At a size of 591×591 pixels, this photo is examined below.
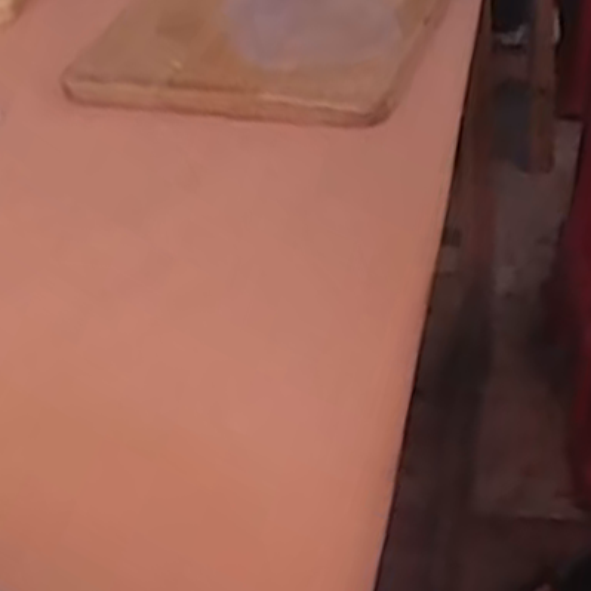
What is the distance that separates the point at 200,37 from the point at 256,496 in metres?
0.398

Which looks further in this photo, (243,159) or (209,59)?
(209,59)

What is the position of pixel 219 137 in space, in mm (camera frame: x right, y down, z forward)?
(-47, -99, 729)

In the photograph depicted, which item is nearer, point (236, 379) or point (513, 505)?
point (236, 379)

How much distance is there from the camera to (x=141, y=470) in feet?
1.798

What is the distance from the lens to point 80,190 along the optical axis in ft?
2.254

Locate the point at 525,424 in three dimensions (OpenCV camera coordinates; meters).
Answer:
(0.286, 0.160, 1.460)

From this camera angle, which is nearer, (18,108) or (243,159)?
(243,159)

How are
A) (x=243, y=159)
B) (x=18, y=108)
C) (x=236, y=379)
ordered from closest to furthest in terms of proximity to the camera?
1. (x=236, y=379)
2. (x=243, y=159)
3. (x=18, y=108)

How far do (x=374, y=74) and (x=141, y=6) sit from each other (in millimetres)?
204

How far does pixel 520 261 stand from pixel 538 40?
337mm

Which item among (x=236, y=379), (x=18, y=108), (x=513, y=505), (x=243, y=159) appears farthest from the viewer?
(x=513, y=505)

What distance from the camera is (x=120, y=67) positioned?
2.611 ft

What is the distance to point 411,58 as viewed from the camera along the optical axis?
0.765 meters

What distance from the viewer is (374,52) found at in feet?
2.524

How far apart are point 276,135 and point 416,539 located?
2.334 feet

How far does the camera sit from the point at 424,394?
1.426 metres

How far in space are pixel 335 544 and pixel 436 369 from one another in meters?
0.951

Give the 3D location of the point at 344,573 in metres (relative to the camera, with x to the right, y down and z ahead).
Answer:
(0.020, 0.113, 0.487)

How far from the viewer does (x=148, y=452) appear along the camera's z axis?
1.842 ft

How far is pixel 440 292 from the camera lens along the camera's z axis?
1444 mm

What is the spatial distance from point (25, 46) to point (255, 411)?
1.394ft

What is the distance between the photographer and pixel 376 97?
73.3cm
